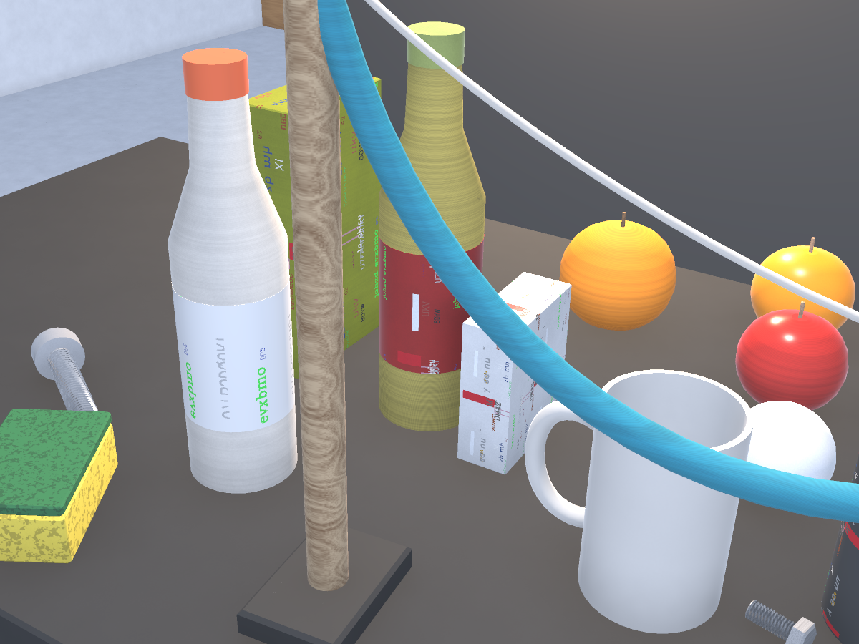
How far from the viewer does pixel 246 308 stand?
54.3 centimetres

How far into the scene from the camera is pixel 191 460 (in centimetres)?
60.3

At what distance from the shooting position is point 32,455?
0.560 meters

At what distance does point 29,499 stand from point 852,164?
32.18 inches

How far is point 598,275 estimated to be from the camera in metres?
0.725

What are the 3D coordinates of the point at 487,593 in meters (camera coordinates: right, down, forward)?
(0.028, 0.131, 0.529)

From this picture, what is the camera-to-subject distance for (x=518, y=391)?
1.959 feet

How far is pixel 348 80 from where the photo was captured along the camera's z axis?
38.9 centimetres

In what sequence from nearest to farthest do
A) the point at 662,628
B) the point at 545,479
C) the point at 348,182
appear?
the point at 662,628
the point at 545,479
the point at 348,182

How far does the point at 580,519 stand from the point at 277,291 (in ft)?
0.620

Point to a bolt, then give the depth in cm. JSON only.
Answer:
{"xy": [782, 625], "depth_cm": 49.9}

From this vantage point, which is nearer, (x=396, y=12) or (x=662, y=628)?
(x=662, y=628)

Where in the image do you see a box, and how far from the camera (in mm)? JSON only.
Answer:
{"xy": [500, 383], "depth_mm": 588}

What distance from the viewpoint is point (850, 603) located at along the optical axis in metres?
0.488

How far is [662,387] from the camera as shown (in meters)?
0.521

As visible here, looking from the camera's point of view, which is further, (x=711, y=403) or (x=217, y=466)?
(x=217, y=466)

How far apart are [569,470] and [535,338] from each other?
22.9 centimetres

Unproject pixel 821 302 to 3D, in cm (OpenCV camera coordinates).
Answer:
(12.6, -0.6, 35.3)

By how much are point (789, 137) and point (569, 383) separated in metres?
0.746
